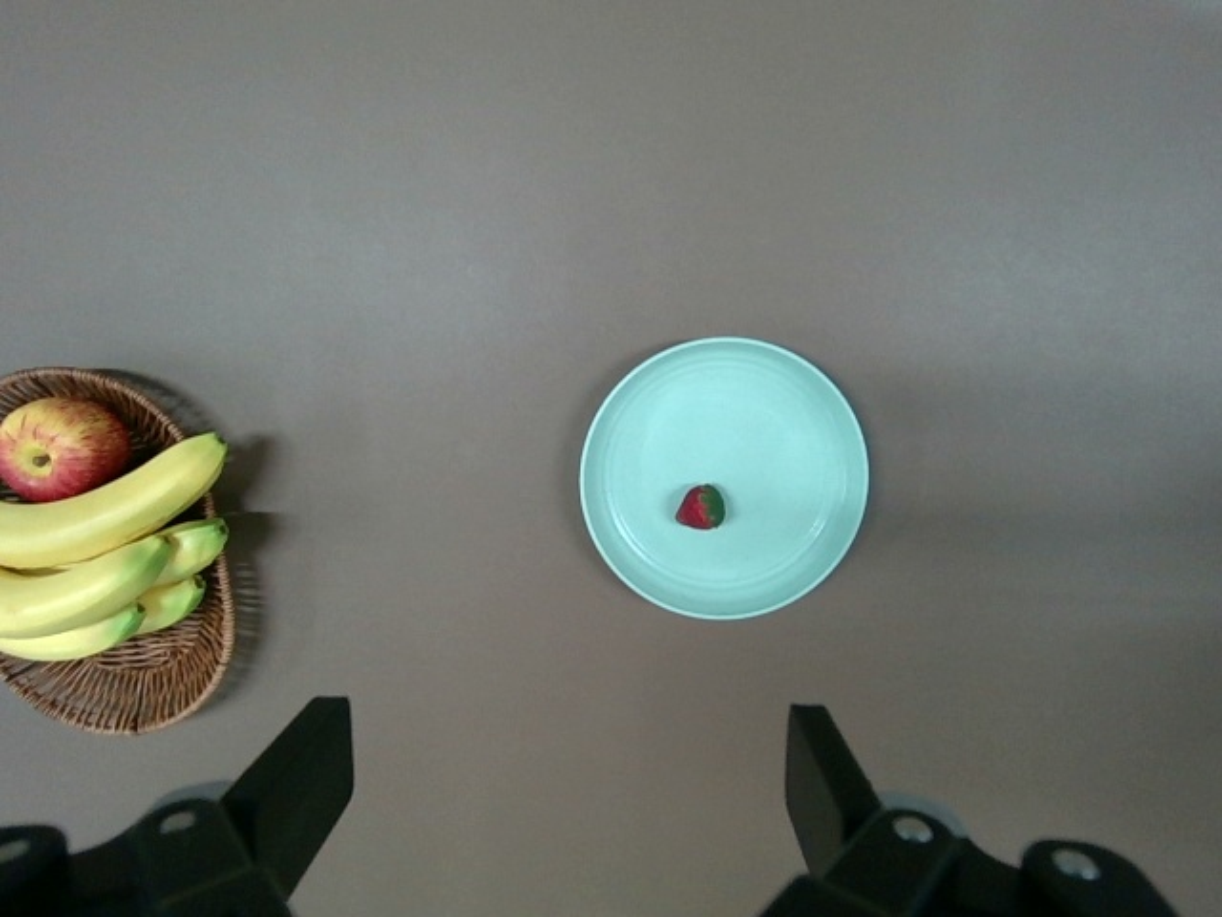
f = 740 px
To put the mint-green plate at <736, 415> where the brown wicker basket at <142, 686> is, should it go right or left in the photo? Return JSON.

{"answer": "left"}

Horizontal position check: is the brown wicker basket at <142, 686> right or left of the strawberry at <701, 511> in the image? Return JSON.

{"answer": "left"}

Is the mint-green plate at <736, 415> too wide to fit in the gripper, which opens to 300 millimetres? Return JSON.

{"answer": false}

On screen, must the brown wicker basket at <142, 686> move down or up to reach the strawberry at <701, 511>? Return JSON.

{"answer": "up"}

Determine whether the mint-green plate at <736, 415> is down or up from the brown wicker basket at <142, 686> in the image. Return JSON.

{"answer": "up"}

